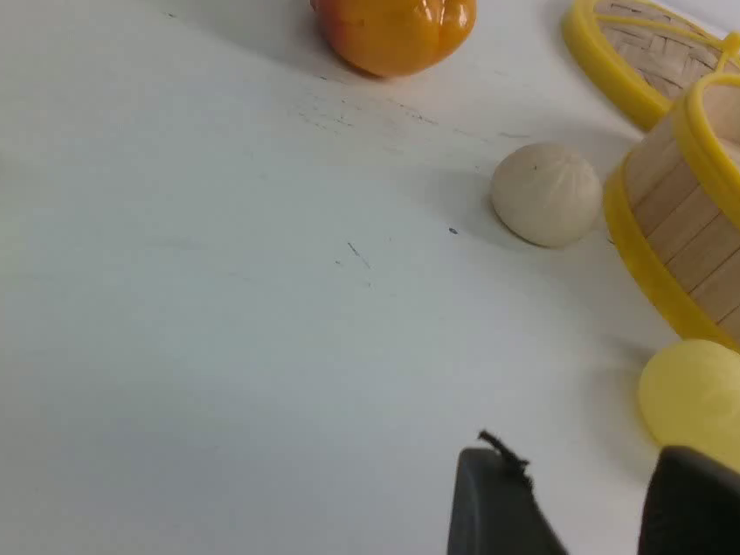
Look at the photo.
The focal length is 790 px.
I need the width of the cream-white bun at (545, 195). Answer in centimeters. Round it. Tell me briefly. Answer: Close to 5 centimeters.
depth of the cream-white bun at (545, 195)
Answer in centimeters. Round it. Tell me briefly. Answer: The depth is 35 centimeters.
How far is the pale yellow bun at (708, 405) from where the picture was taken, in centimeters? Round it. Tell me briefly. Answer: Around 29 centimeters.
